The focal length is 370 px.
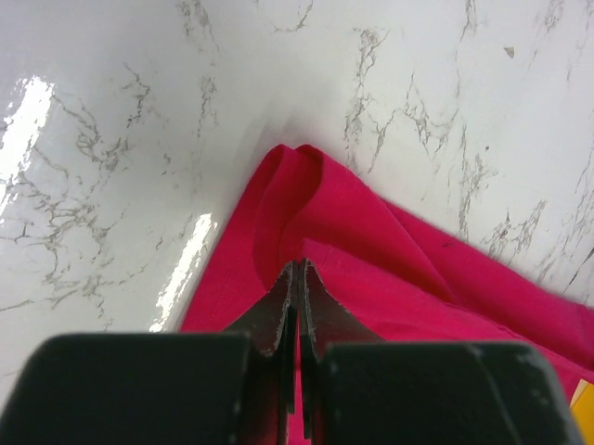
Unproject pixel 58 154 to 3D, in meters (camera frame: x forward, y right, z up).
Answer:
(0.137, -0.093, 0.027)

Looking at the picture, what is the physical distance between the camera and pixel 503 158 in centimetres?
26.8

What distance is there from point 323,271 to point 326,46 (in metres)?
0.118

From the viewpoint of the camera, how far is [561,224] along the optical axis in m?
0.349

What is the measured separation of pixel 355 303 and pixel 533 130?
0.190m

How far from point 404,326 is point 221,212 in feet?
0.535

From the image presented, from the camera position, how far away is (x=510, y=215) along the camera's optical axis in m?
0.300

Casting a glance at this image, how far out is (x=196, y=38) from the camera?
14.5 centimetres

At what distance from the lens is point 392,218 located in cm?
22.4

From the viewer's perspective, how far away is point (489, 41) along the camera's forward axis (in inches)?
8.61

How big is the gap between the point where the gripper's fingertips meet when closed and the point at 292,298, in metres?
0.046

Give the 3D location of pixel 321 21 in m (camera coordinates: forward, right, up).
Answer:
(0.166, 0.009, 0.093)

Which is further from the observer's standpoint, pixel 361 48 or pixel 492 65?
pixel 492 65

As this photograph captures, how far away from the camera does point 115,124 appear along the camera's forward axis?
5.62 inches

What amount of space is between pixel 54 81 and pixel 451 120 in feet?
0.684

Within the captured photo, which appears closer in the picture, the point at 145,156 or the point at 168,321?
the point at 145,156

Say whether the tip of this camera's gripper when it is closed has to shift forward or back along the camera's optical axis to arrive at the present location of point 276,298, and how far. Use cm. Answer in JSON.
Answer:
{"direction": "back", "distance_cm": 4.7}

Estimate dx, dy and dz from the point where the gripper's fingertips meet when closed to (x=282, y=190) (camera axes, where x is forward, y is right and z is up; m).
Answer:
(0.039, -0.008, 0.036)

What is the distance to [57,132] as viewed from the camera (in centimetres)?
13.5

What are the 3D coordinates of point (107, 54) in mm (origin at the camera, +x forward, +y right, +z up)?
(133, -72, 63)

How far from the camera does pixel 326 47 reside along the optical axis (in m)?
0.172

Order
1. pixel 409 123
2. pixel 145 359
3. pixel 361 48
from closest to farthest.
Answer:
pixel 145 359, pixel 361 48, pixel 409 123

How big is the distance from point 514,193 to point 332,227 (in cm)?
17.8

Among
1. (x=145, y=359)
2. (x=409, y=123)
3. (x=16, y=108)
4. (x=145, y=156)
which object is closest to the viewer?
(x=145, y=359)

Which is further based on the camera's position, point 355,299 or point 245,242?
point 355,299

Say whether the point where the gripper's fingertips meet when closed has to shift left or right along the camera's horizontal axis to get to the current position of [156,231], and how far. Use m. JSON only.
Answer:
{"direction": "left", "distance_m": 0.065}

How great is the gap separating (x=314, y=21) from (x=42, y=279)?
16.3cm
